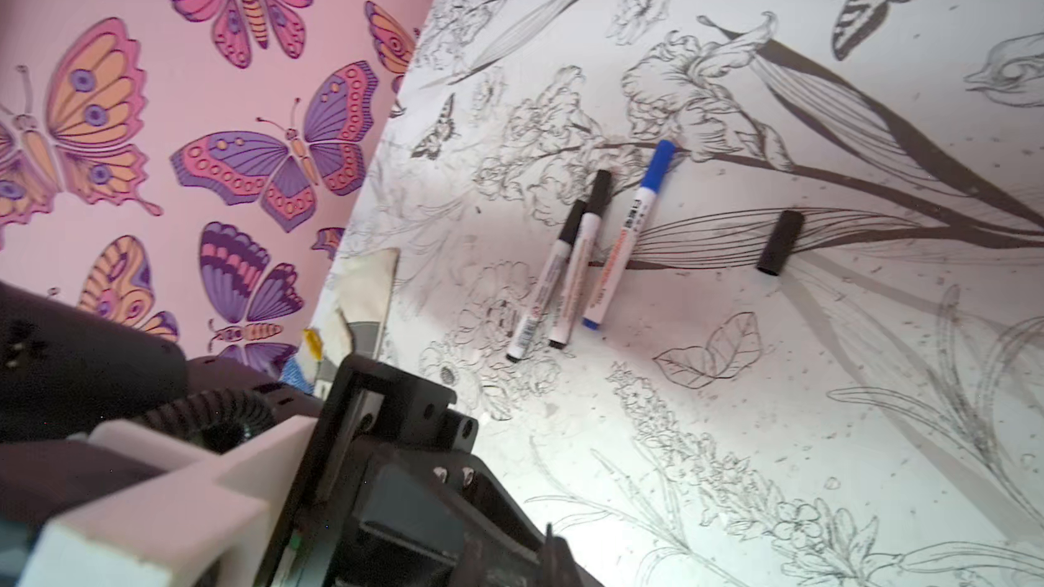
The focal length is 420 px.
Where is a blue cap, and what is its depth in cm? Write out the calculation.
Location: (666, 148)
Endpoints: (649, 188), (668, 141)
Size in pixels = √((668 − 649)² + (188 − 141)²) = 51 px
Real size ≈ 3.4 cm
Depth = focal length × real size / size in pixels = 420 × 3.4 / 51 = 28.0 cm
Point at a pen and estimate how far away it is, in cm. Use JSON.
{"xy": [644, 197], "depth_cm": 30.2}
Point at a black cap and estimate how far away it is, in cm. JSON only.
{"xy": [579, 205], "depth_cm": 34.0}
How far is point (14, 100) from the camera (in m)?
0.433
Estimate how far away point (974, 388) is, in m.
0.190
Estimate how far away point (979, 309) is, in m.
0.194
